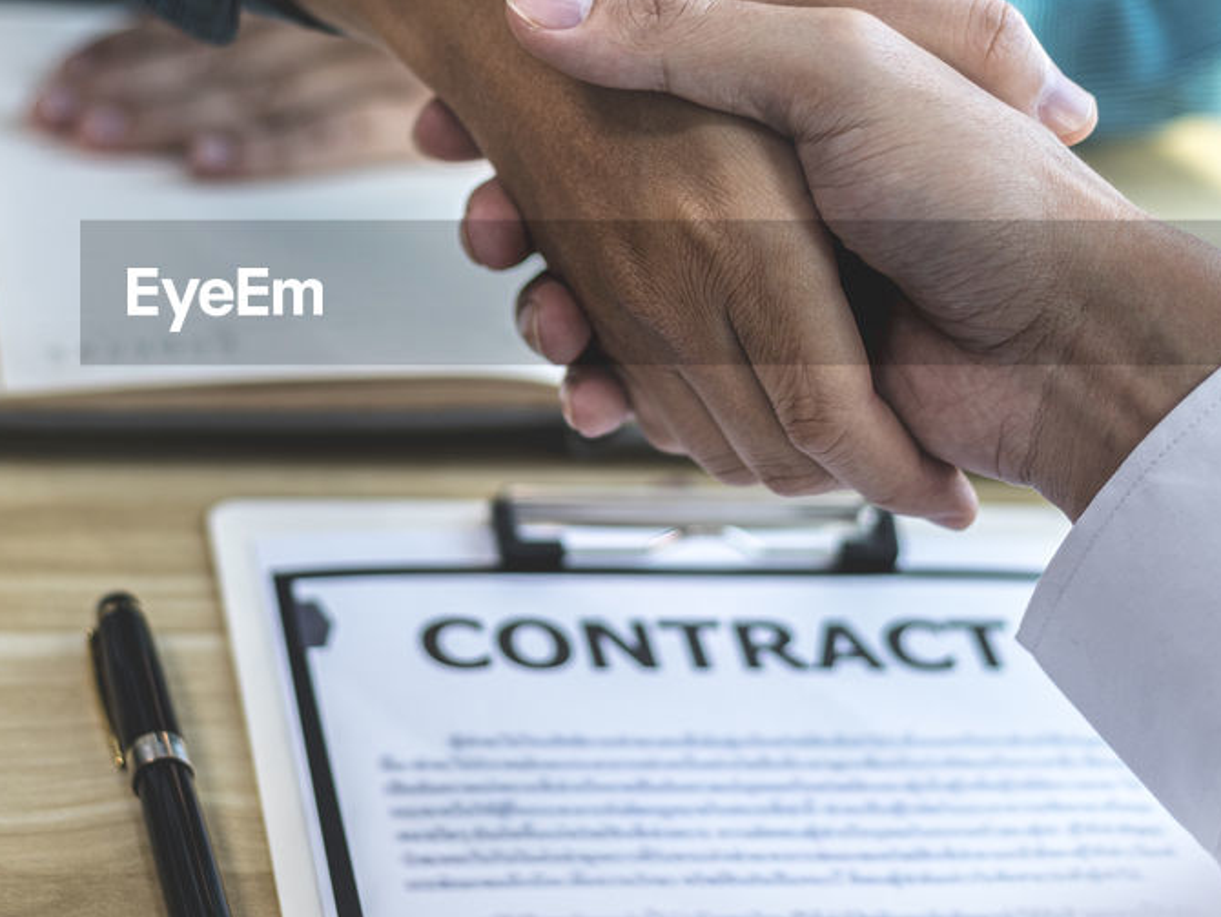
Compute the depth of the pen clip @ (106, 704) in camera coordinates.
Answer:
About 62.6 cm
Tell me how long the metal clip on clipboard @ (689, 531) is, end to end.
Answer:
About 10.9 cm
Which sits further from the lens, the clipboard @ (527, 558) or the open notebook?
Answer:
The open notebook
